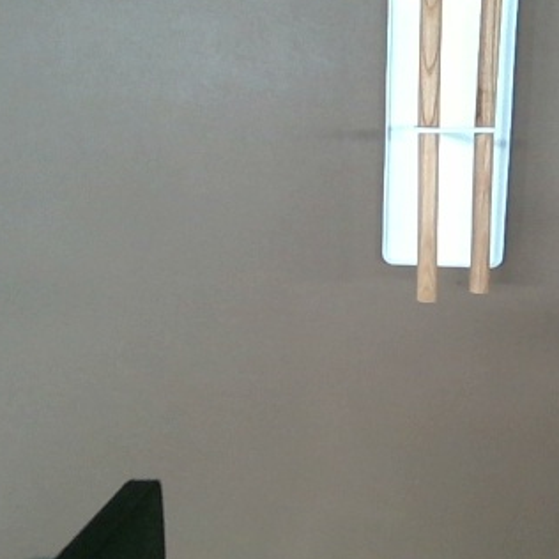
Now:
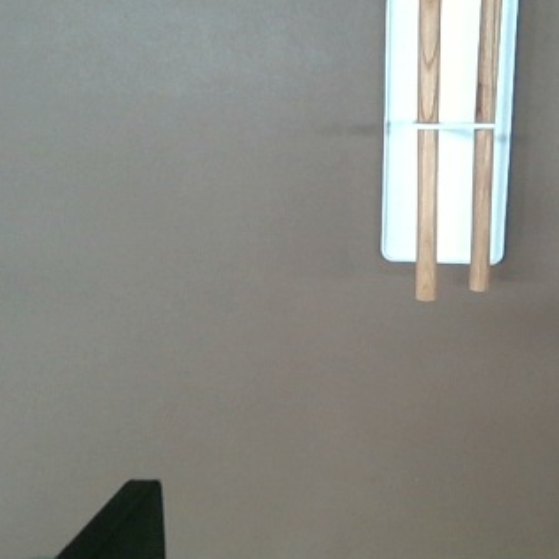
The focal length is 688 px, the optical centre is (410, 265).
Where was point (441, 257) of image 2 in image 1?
[441, 260]
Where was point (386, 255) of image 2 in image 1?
[387, 258]
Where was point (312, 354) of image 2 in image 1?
[313, 357]
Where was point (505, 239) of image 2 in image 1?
[504, 242]
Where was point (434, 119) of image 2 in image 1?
[434, 123]
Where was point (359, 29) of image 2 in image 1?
[361, 35]
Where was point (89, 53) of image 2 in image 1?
[94, 59]
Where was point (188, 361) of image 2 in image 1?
[190, 364]
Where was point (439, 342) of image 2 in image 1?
[439, 344]
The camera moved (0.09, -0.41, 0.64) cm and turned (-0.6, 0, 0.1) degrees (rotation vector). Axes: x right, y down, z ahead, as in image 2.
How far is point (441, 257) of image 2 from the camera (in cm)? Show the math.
Match in image 1: (441, 260)
Lens distortion: small
With the camera's turn undone = (441, 260) rotated by (0.6, 0, -0.1) degrees = (441, 253)
Parallax in y = 253 - 257 = -4 px, too small to triangulate
Depth by eye ≈ 59.1 cm
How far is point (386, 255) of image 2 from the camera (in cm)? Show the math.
Match in image 1: (387, 258)
Lens distortion: small
With the camera's turn undone = (387, 258) rotated by (0.6, 0, -0.1) degrees = (387, 251)
Parallax in y = 251 - 255 = -4 px, too small to triangulate
Depth by eye ≈ 60.2 cm
